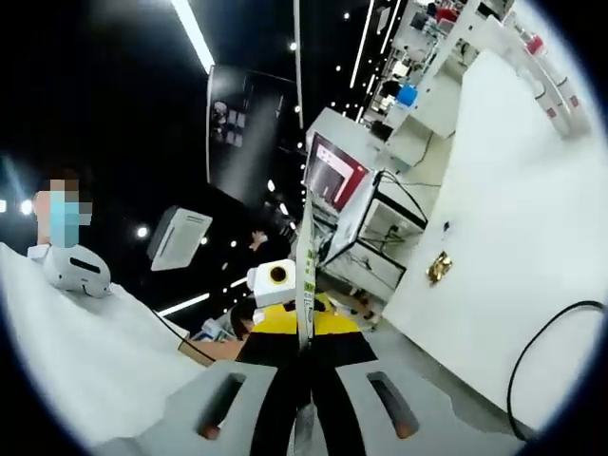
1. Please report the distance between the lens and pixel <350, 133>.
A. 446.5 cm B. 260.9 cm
A.
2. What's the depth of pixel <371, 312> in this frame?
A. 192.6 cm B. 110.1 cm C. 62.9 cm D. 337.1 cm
A.
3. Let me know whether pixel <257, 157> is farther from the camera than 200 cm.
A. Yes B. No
B.
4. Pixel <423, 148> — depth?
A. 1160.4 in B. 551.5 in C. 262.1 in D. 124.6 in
D.
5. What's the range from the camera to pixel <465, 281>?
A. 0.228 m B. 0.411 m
A.
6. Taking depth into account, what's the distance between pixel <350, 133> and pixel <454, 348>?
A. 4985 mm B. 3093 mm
A.
